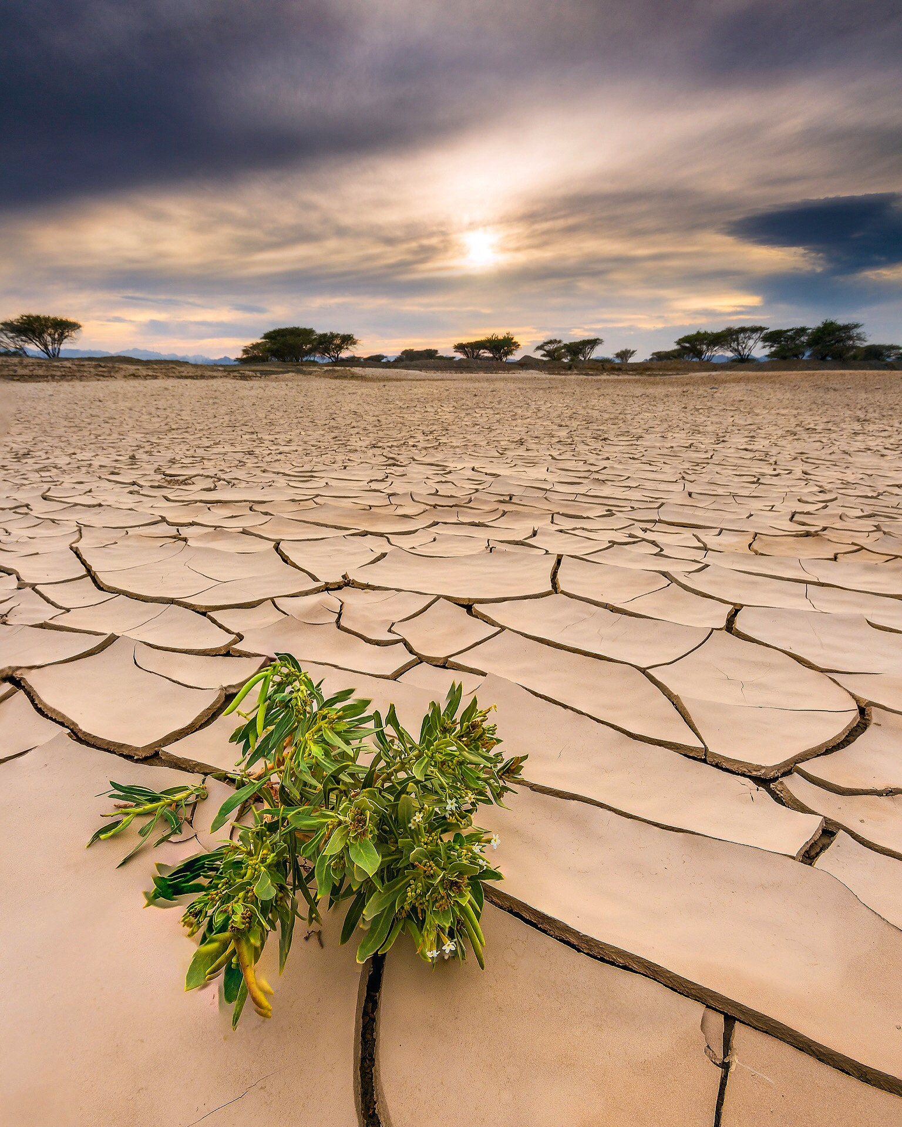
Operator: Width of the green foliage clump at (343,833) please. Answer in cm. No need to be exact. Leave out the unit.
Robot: 30
